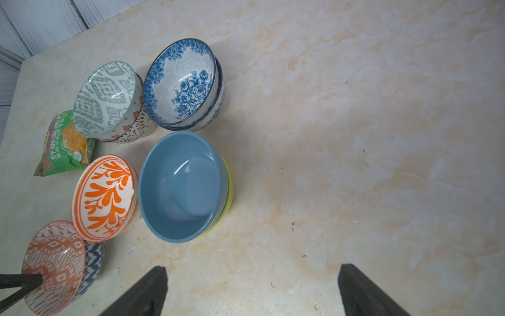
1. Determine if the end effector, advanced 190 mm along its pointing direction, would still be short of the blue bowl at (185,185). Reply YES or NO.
NO.
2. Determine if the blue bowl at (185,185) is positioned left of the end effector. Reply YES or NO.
YES.
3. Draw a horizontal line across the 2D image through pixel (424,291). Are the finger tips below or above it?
Above.
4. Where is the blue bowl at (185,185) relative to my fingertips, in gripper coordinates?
Left by 91 mm, down by 46 mm, forward by 142 mm.
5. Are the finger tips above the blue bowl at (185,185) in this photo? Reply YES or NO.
NO.
